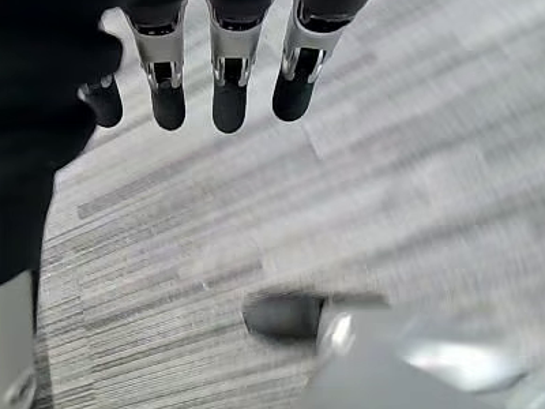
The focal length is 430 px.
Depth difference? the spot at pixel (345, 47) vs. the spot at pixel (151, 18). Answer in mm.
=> 584
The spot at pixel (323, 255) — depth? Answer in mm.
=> 646
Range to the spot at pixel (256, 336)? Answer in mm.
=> 631
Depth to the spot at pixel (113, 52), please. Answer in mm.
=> 68
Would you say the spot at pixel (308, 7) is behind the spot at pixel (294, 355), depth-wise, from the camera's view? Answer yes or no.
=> no
